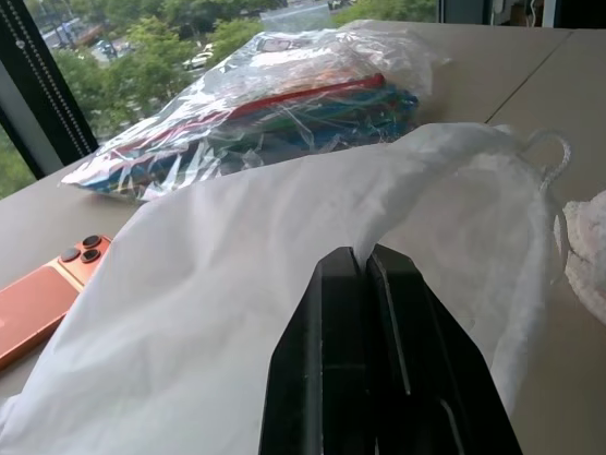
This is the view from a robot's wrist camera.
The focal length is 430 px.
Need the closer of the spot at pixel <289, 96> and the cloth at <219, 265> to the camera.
cloth at <219, 265>
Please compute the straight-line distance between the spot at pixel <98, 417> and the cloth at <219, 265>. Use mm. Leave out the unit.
65
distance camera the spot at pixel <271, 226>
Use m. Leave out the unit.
0.157
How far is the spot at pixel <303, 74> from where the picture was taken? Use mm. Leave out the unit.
439
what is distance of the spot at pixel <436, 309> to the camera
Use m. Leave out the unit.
0.069
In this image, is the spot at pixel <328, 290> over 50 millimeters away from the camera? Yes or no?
yes
